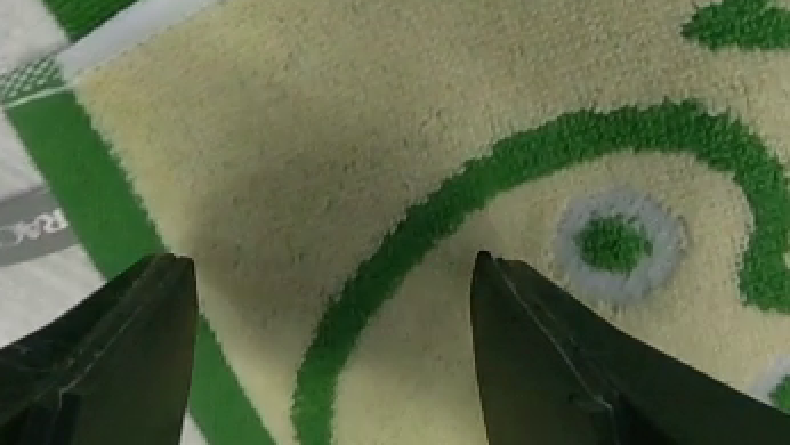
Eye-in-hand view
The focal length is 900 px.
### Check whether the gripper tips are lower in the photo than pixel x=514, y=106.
yes

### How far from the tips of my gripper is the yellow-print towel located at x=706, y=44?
0.070 m

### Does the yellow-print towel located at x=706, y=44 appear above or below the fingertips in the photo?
above

